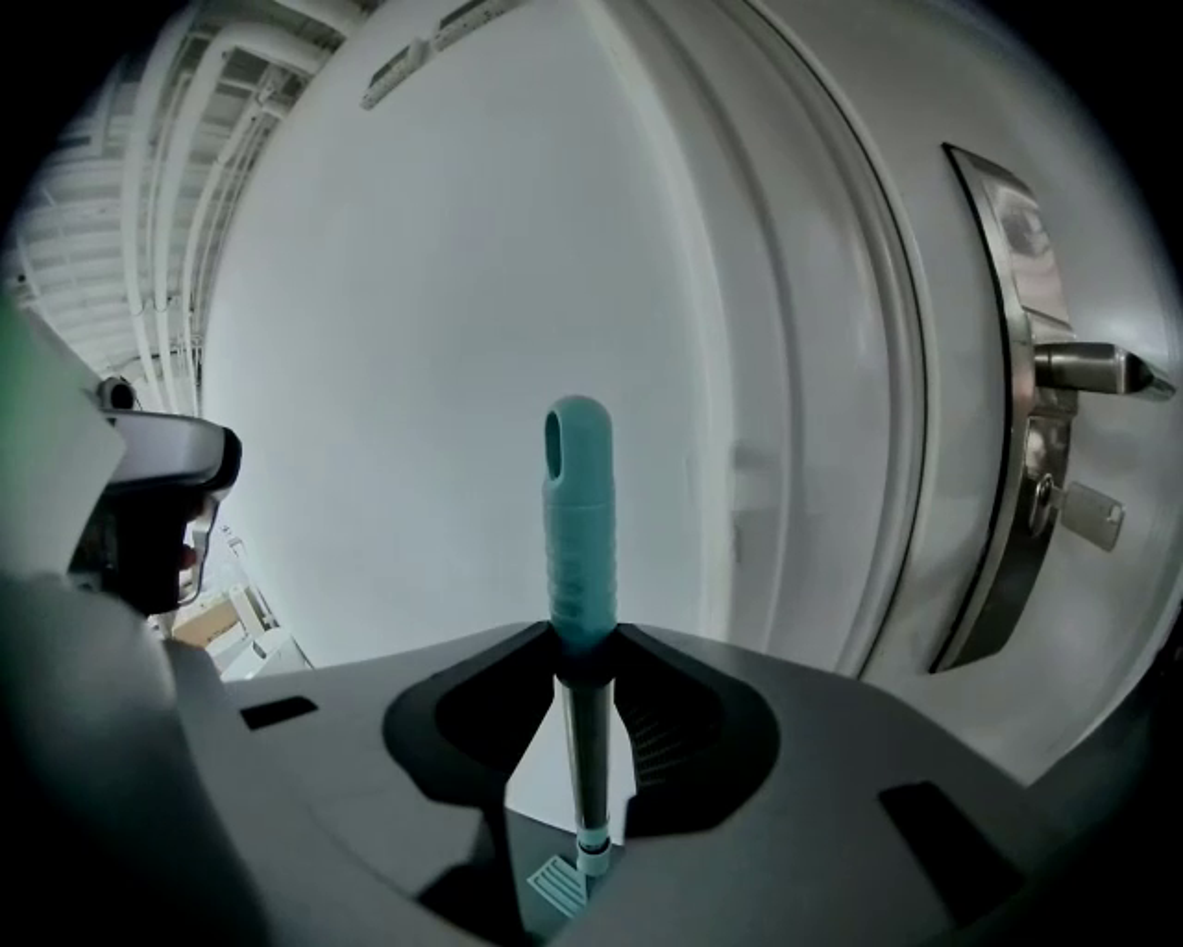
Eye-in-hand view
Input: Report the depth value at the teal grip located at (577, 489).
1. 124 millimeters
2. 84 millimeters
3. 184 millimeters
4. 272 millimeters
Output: 2
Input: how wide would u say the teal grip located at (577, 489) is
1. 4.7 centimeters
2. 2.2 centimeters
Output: 2
